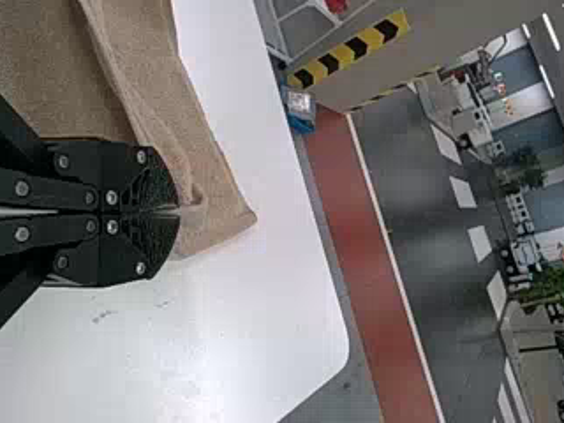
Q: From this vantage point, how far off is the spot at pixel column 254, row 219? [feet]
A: 1.3
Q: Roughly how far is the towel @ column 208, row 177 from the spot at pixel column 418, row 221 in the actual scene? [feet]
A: 12.7
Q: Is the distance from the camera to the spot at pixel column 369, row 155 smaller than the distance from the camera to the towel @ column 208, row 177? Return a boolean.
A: False
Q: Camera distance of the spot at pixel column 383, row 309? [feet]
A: 8.5
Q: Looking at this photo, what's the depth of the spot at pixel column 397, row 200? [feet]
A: 11.8
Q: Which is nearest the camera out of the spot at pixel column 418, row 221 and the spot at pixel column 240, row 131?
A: spot at pixel column 240, row 131
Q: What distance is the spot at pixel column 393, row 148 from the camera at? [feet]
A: 13.2
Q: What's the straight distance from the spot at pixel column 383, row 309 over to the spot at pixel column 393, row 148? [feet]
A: 6.7
